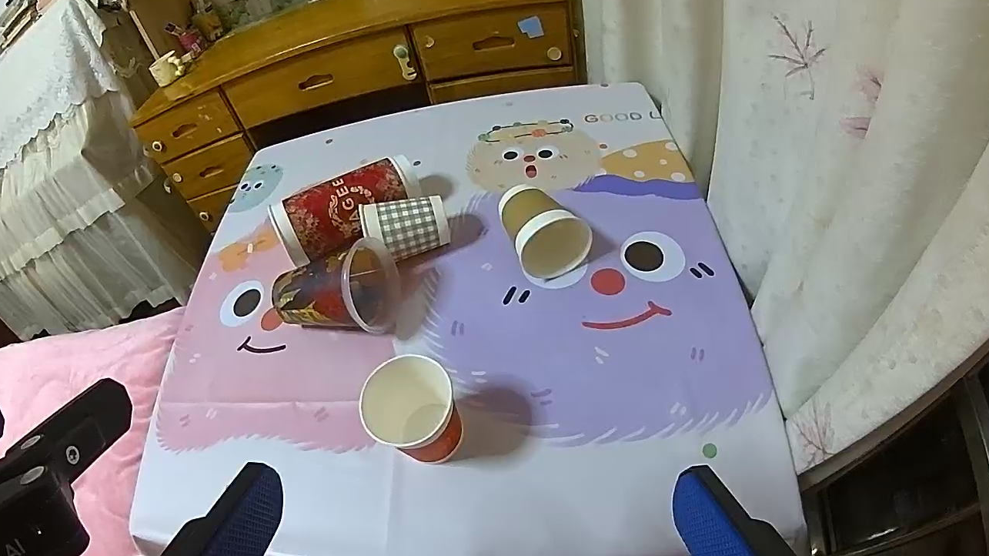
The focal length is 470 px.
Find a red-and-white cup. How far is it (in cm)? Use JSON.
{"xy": [410, 409], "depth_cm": 37.5}
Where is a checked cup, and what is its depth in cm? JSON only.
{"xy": [403, 226], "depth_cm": 49.7}
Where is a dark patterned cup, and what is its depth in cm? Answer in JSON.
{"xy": [335, 294], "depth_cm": 43.8}
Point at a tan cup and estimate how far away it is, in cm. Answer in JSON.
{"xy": [545, 232], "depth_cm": 45.4}
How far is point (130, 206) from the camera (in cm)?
129.6
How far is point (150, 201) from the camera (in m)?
1.377
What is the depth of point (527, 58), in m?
1.012
